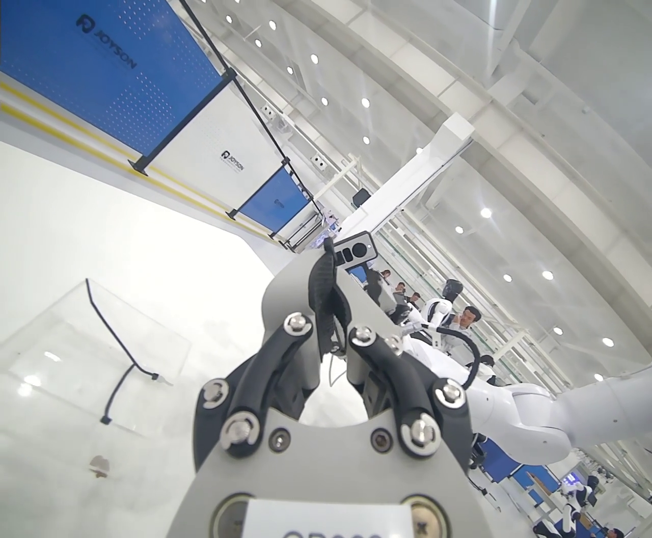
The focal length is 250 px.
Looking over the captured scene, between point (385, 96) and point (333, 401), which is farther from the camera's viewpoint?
point (385, 96)

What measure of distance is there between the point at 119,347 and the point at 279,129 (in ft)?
19.24

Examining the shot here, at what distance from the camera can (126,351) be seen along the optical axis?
0.20 meters

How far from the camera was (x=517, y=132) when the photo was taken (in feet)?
11.21

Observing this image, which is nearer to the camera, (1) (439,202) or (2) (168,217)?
(2) (168,217)

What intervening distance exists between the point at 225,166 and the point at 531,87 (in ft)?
12.83

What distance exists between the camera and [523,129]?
3378 mm

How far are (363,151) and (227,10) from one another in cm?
420.8

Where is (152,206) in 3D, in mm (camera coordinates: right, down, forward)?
(-324, -114, 428)

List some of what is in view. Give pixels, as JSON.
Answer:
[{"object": "clear sheet", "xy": [47, 337]}, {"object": "zip tie", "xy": [133, 364]}]

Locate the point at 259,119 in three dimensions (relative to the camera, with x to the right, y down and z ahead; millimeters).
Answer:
(-750, -1558, 2485)

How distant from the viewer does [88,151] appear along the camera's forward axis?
1.58 meters

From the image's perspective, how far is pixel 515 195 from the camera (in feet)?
13.33

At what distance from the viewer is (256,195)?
3.44 m

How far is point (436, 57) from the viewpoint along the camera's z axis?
3.38 m

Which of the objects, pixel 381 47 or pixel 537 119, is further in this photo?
pixel 381 47

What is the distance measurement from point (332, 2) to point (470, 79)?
2552 millimetres

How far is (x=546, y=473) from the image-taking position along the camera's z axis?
347.3 cm
